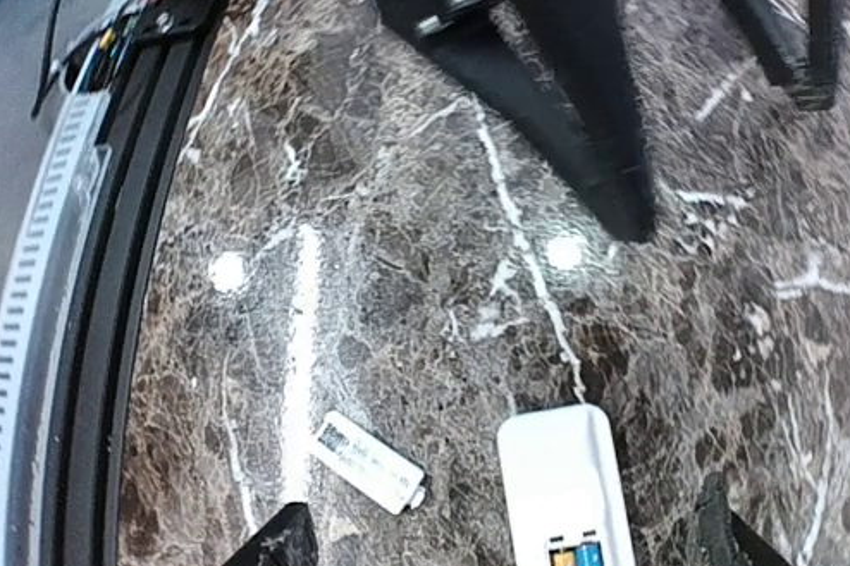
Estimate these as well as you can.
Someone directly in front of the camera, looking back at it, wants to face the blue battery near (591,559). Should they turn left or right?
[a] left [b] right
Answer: a
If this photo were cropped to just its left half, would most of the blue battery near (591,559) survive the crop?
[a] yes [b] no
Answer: b
